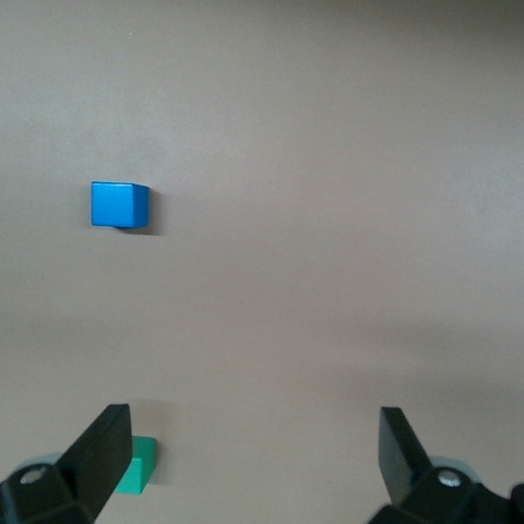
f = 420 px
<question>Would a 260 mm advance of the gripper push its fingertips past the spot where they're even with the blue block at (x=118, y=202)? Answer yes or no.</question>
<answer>no</answer>
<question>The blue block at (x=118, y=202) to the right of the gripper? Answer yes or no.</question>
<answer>no</answer>
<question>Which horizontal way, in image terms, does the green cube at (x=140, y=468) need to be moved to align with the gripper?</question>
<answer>right</answer>
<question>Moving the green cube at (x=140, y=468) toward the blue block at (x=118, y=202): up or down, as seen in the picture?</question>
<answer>up</answer>
